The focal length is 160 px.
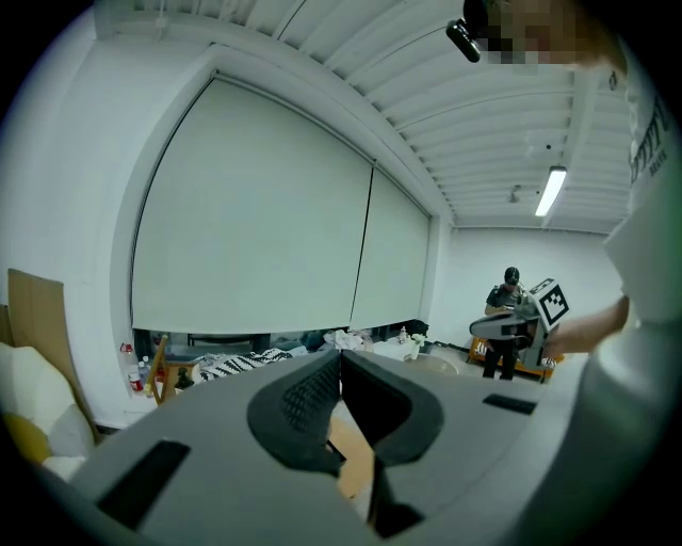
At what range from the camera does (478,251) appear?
9.234 ft

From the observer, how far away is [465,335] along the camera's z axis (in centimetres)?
275.4

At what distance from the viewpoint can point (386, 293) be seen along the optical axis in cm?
197.9

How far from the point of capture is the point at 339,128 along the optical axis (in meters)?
1.244

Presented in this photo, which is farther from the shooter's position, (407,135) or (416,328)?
(416,328)

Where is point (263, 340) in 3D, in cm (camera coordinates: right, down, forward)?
(-58.3, 52.2, 111.4)

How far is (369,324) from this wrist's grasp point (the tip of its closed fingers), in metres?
1.830

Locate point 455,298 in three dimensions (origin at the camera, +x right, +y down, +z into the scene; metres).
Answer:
(2.480, 0.550, 3.015)

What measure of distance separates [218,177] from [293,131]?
70.3 cm

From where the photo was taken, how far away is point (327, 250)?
1350mm

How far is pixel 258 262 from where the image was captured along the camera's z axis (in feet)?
3.293

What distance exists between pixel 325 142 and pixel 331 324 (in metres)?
1.674

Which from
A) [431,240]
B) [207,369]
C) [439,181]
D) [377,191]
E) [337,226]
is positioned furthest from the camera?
[431,240]

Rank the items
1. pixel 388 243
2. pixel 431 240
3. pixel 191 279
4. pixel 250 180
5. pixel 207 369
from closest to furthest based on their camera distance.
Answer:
pixel 207 369
pixel 191 279
pixel 250 180
pixel 388 243
pixel 431 240

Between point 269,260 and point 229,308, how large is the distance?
409mm

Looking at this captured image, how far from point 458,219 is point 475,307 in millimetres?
1955

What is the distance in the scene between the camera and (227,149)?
0.766 m

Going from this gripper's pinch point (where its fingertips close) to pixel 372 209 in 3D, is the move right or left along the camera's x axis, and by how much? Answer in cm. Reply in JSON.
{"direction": "right", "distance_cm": 34.6}

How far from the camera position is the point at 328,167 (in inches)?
49.99

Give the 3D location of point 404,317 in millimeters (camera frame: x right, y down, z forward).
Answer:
(1009, 703, 2382)

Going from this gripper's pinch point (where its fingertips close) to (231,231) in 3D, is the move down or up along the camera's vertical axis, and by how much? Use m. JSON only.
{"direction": "up", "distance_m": 0.305}

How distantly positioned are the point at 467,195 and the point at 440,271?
146.9 cm

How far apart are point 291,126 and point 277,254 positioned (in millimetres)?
1050

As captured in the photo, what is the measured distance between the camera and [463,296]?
292.3 centimetres

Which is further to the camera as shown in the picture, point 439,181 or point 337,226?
point 439,181

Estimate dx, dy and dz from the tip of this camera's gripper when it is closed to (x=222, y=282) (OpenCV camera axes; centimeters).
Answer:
(-73.5, 0.6, 75.7)

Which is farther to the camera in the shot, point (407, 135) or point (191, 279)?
point (407, 135)
